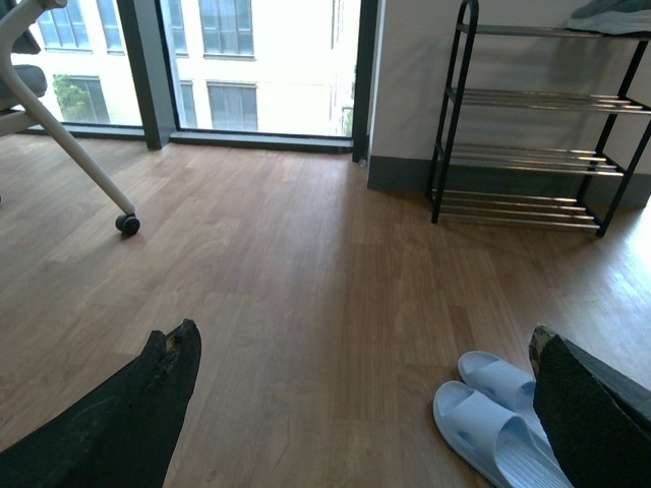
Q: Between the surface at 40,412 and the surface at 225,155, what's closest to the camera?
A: the surface at 40,412
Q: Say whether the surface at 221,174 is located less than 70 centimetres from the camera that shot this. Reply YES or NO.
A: NO
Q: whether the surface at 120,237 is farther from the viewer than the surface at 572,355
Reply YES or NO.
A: YES
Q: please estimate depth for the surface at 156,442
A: approx. 7.9 centimetres
